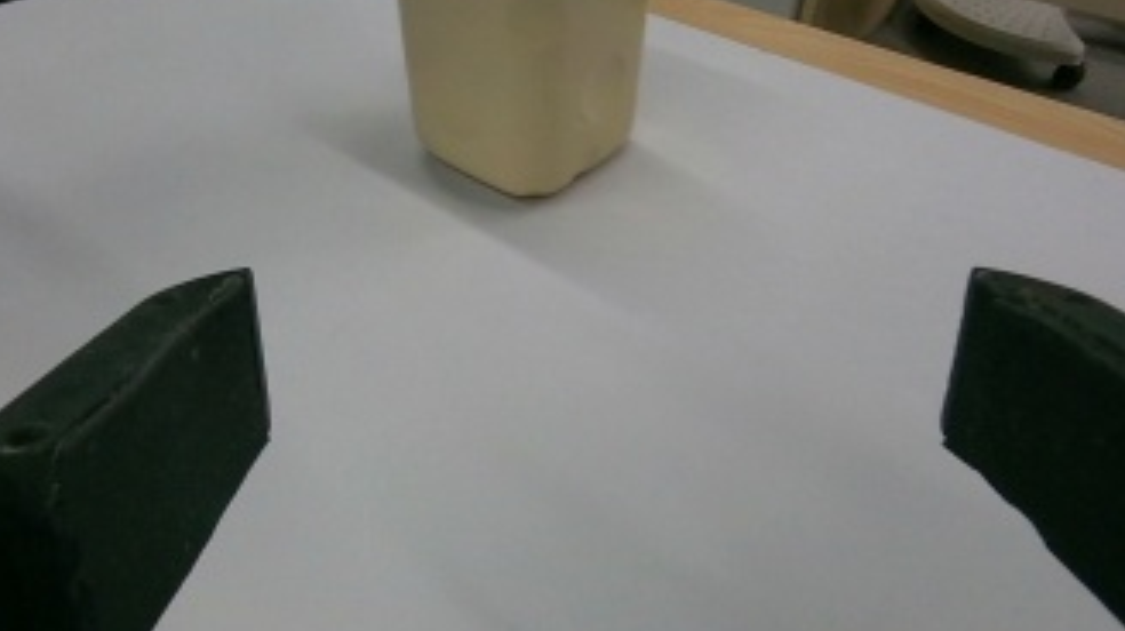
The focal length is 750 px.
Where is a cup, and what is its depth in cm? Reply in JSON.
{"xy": [529, 29], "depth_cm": 26.1}
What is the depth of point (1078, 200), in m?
0.320
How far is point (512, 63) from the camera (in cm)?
27.0
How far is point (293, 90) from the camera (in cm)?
39.2
